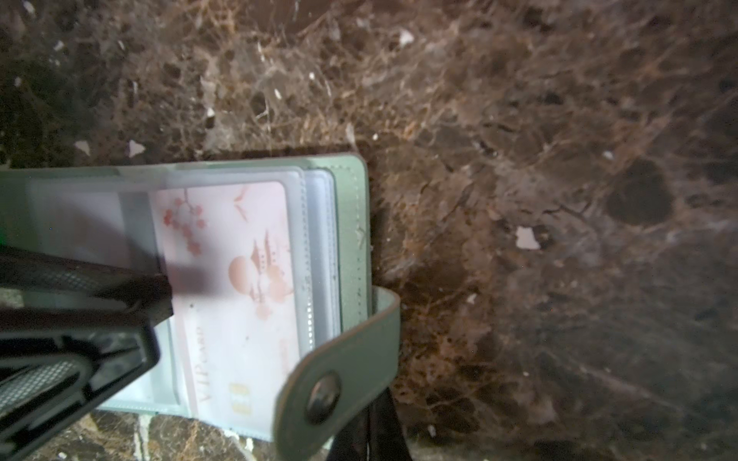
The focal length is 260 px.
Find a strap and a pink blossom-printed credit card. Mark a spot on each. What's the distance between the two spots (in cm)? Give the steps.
Strap: at (354, 363), depth ≈ 6.4 cm
Pink blossom-printed credit card: at (221, 226), depth ≈ 9.0 cm
Gap in the image plane ≈ 5.8 cm
Depth gap = 9.0 - 6.4 = 2.6 cm
Straight-line distance = √(gap in the image plane² + depth gap²) = √(5.8² + 2.6²) = 6.4 cm
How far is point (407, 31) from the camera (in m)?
0.078
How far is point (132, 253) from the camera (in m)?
0.102
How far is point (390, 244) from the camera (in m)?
0.089
